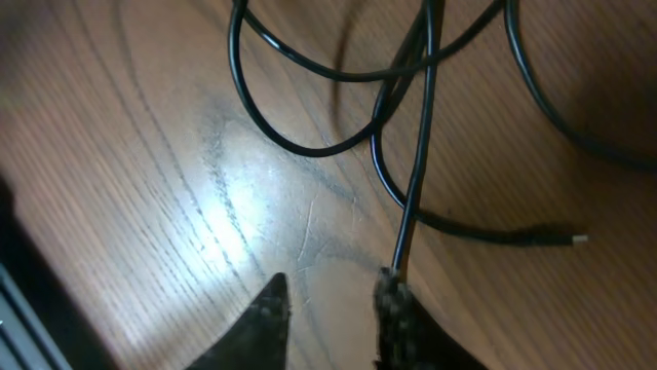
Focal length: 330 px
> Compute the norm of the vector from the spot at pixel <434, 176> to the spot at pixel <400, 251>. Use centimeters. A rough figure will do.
5cm
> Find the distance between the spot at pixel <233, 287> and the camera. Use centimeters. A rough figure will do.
21cm
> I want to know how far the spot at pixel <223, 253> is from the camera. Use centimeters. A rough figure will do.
21cm
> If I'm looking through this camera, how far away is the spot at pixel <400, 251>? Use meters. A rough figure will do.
0.18m
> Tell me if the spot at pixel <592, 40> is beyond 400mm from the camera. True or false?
false
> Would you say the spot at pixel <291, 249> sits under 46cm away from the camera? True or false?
true
